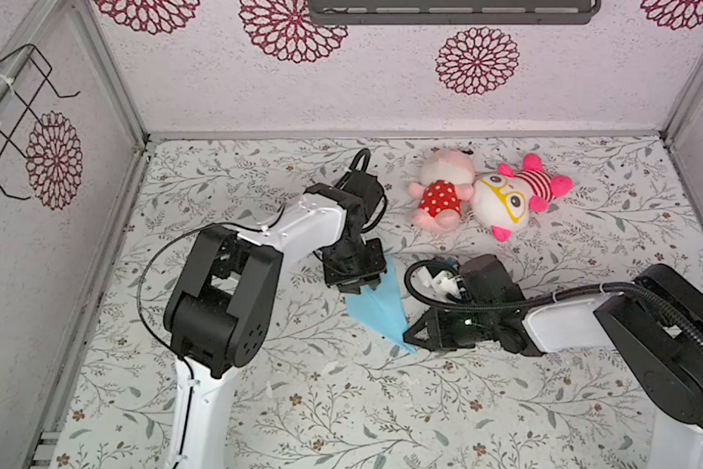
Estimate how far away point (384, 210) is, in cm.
90.6
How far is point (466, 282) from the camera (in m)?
0.815
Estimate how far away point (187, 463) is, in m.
0.621
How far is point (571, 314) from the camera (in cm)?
63.6
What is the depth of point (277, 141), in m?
1.231
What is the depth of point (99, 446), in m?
0.831
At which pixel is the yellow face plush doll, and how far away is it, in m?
(503, 199), 1.025 m
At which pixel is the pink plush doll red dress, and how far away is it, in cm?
(447, 176), 108.2 cm
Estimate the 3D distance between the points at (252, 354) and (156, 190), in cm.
67.3
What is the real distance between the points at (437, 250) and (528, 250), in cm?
17.1
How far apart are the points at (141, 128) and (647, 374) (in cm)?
110.9
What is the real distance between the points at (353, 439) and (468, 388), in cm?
19.4
